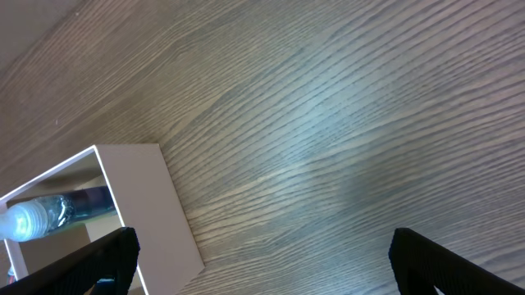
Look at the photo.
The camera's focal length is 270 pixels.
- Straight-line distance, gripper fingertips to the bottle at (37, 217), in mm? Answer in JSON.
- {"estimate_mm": 313}
